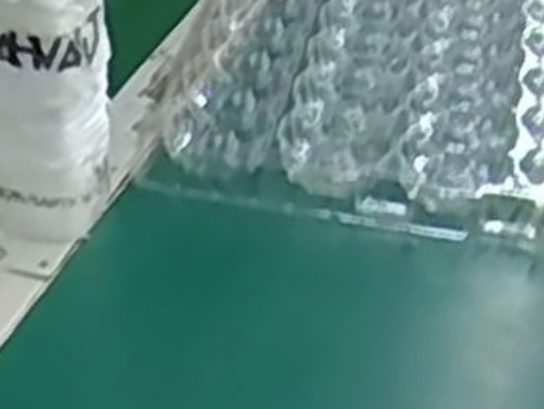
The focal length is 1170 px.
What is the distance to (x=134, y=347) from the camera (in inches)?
25.01

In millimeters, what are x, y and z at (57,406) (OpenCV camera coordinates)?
(-115, 109, 644)

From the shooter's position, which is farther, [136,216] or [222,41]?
[222,41]

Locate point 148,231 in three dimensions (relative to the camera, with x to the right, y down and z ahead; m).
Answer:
(-0.065, 0.014, 0.623)

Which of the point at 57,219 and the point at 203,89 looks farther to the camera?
the point at 203,89

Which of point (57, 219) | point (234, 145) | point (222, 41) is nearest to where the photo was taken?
point (57, 219)

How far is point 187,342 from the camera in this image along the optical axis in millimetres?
630

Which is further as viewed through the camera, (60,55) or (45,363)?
(45,363)

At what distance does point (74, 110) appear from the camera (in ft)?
1.773

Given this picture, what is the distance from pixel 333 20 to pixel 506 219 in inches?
8.20

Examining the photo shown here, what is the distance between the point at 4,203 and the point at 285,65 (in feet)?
0.670

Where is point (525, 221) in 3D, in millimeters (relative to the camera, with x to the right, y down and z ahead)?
(134, 9, 608)

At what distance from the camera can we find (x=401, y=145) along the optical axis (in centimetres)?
62.6

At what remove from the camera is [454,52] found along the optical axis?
74.2 centimetres

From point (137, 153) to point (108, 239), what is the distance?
4.8cm

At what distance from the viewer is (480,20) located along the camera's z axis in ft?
2.556

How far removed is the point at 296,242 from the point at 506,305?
113mm

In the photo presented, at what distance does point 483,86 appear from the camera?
0.710 m

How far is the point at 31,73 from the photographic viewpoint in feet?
1.715

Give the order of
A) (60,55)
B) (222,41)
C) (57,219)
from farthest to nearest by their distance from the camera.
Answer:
(222,41)
(57,219)
(60,55)

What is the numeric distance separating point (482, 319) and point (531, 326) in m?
0.025

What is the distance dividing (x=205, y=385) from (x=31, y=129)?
0.577 ft

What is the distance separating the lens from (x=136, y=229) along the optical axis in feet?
2.052
